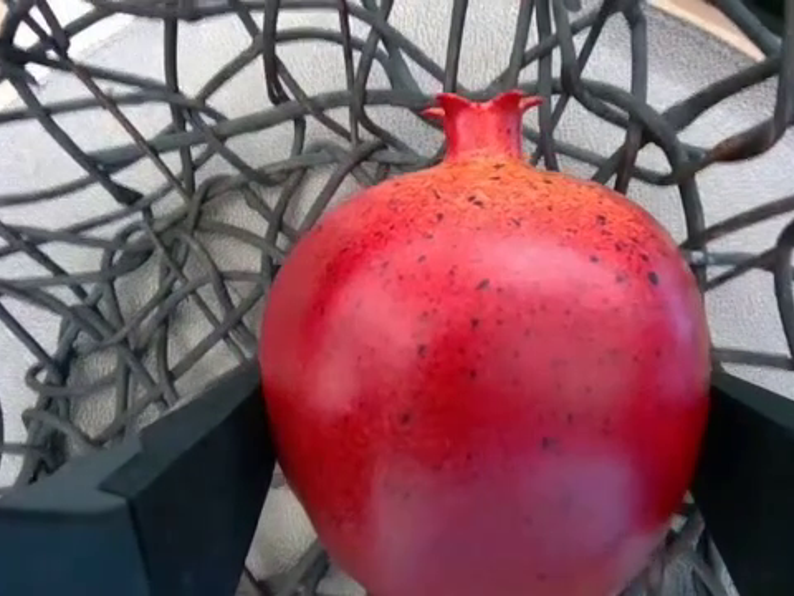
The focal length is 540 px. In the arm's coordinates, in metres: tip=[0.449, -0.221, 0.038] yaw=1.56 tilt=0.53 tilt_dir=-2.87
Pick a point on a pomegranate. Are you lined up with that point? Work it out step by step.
Pomegranate: at (487, 384)
Spot straight below the gripper: (468, 385)
Offset right in the picture ≈ 0.005 m
Offset up in the picture ≈ 0.001 m
Picture right, in the arm's axes = (cos(yaw), sin(yaw)) = (cos(1.56), sin(1.56)) = (0.011, 1.000)
Picture up, in the arm's axes = (-sin(yaw), cos(yaw)) = (-1.000, 0.011)
Move = offset right × picture right + offset up × picture up = 0.005 × (0.011, 1.000) + 0.001 × (-1.000, 0.011) = (-0.001, 0.005) m
Goal = tip + move = (0.449, -0.221) + (-0.001, 0.005) = (0.448, -0.216) m
Distance to move = √((-0.001)² + 0.005²) = 0.005 m
Lined up (within 0.02 m)? 0.005 < 0.02, so yes
